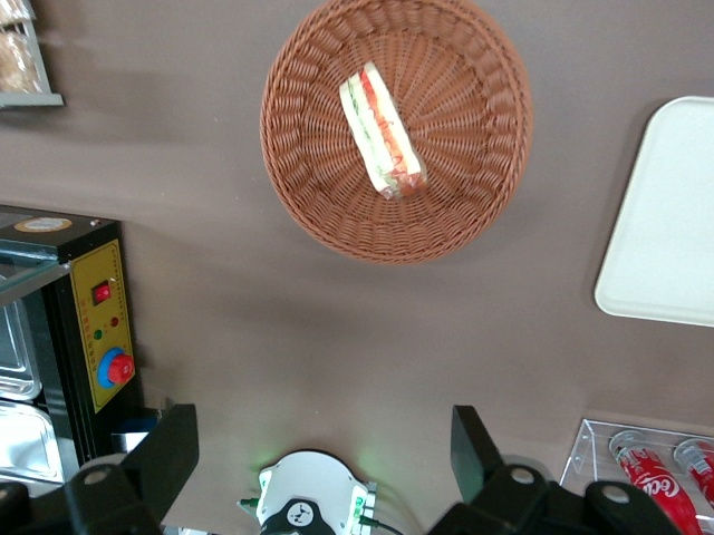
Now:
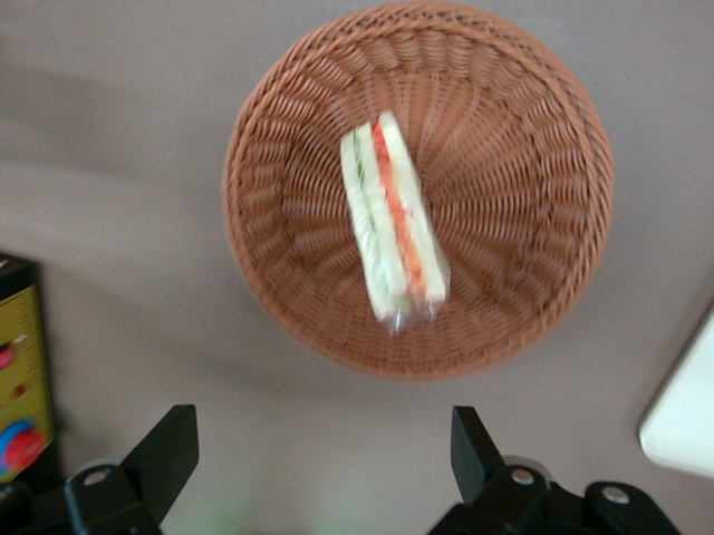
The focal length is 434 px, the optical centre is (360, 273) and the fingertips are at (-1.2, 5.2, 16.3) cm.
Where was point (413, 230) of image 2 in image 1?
[395, 132]
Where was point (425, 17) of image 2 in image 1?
out of view
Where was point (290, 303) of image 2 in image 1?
[316, 216]
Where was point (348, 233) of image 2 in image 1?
[352, 158]
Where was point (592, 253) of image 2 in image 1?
[524, 142]
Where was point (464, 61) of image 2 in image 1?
[417, 20]
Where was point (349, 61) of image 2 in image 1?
[339, 30]
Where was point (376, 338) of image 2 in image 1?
[381, 237]
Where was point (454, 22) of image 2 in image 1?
out of view
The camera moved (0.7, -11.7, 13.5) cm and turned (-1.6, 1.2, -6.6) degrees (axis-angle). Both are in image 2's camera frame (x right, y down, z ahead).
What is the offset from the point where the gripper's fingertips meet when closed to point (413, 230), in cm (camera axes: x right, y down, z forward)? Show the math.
In image 1: (395, 132)
Lens distortion: small
Without the rotation = (395, 132) rotated by (1.6, -1.2, 6.6) degrees = (403, 123)
Disparity in y = 123 − 230 = -107 px
Pixels from centre = 123 − 273 = -150 px
Depth = (focal length × move down − pixels from centre × move ahead) / disparity = (434 × (-11.7) − (-150) × 13.5) / (-107) = (-5077.8 − (-2025)) / (-107) = -3052.8 / (-107) = 28.5 cm
Right of the camera = (x − centre x) × depth / focal length = (413 − 360) × 28.5 / 434 = 3.5 cm
Down from the camera = (y − centre y) × depth / focal length = (230 − 273) × 28.5 / 434 = -2.8 cm
Offset = (right, down, depth) − fingertips = (3.5, -2.8, 28.5) − (-1.2, 5.2, 16.3) = (4.7, -8.0, 12.2) cm
Between the fingers? no
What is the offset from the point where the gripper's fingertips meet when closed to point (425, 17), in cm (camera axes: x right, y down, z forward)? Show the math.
In image 1: out of view, so can't triangulate
Depth by eye ≈ 27.4 cm
Right of the camera ≈ 4.2 cm
Down from the camera ≈ -16.3 cm
Offset = (right, down, depth) − fingertips = (4.2, -16.3, 27.4) − (-1.2, 5.2, 16.3) = (5.4, -21.5, 11.1) cm
Between the fingers? no
